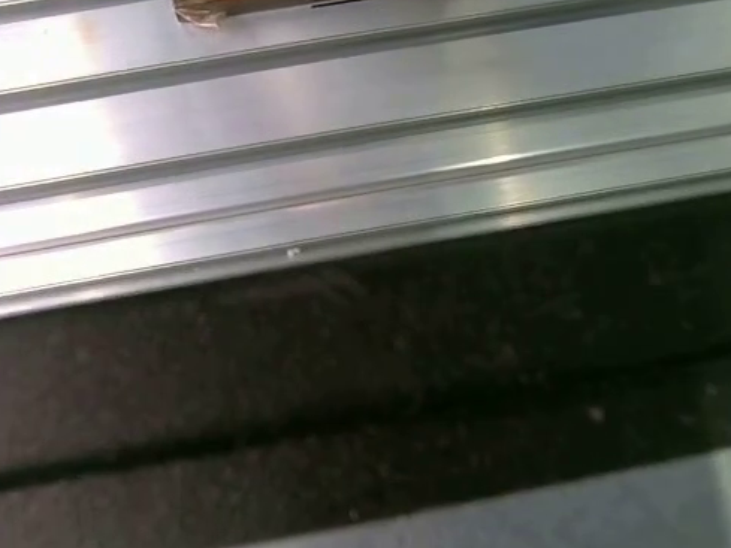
**Question:** What distance is there between the spot at (365, 232) and the spot at (235, 51)? (Unit: m) Digits only.
**Answer:** 0.089

**Question:** Estimate the camera's range to the spot at (473, 169). (Unit: m) Digits only.
**Answer:** 0.228

**Question:** Need depth of the spot at (202, 78) from the camera. (Unit: m) Digits only.
**Answer:** 0.230

**Question:** The spot at (12, 244) — depth? (Unit: m) Digits only.
**Answer:** 0.214

